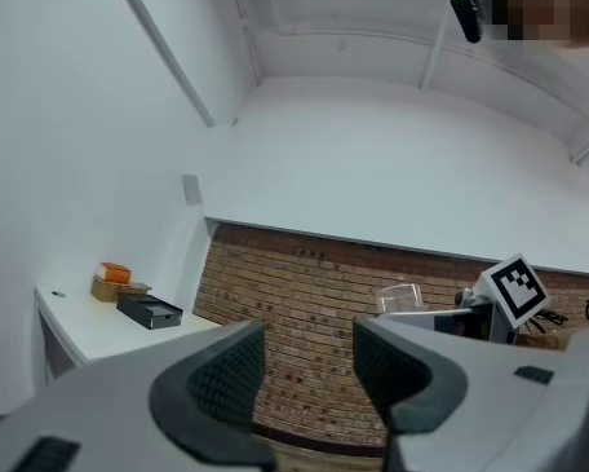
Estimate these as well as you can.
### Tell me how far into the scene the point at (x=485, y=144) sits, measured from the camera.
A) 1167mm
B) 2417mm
A

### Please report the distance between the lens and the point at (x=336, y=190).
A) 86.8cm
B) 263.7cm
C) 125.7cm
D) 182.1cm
C

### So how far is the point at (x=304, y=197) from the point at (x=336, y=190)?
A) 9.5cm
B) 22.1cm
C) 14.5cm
B

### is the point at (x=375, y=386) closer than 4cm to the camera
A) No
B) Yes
A

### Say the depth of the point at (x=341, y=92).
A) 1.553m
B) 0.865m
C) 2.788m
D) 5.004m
A

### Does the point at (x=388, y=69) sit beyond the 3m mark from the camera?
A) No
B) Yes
A

